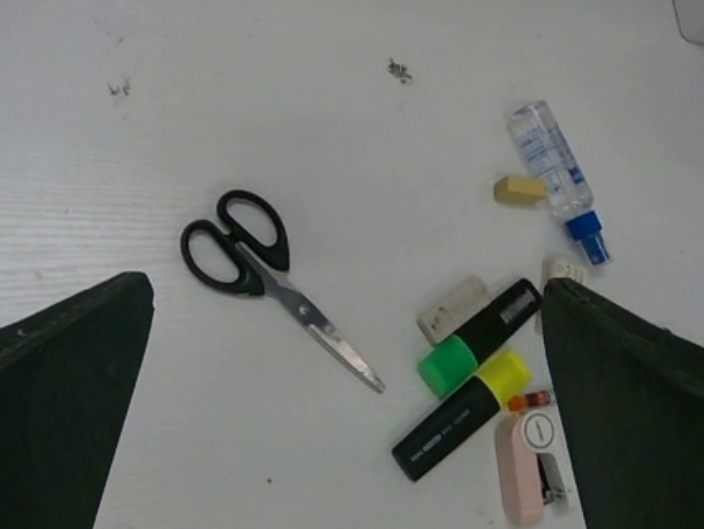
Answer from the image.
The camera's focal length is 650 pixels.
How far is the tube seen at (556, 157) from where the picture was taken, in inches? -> It's roughly 18.7 in from the lens.
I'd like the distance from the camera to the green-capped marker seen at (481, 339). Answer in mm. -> 421 mm, roughly.
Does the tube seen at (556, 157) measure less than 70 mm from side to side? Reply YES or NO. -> YES
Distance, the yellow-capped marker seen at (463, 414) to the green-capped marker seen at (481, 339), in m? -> ~0.049 m
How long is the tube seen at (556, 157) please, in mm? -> Around 130 mm long.
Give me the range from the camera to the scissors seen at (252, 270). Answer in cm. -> 39.6 cm, roughly.
